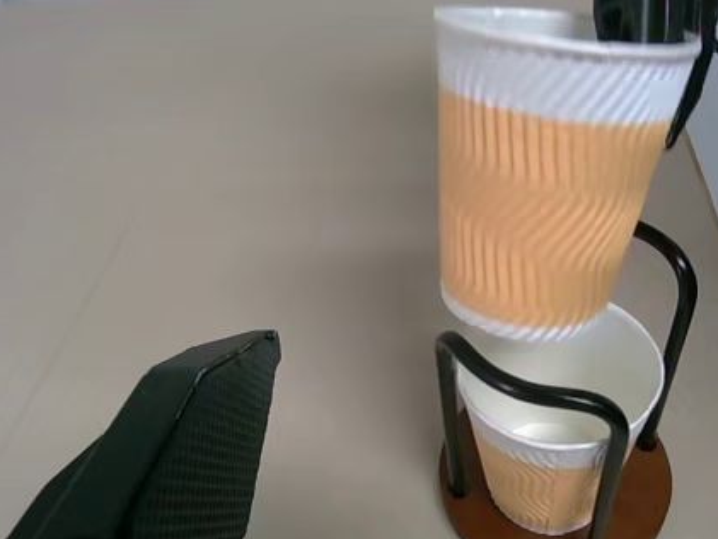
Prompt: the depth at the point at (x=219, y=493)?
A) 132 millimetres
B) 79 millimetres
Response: B) 79 millimetres

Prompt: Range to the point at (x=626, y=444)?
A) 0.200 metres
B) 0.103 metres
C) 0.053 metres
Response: A) 0.200 metres

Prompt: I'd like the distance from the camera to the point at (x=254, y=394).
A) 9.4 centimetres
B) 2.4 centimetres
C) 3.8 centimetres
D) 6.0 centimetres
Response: A) 9.4 centimetres

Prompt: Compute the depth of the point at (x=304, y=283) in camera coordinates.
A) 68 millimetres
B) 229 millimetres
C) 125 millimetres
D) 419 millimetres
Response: D) 419 millimetres

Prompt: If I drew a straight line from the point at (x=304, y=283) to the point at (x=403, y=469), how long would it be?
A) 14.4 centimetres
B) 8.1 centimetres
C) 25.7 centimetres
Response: A) 14.4 centimetres

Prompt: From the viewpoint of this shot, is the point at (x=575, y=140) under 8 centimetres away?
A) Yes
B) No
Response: B) No

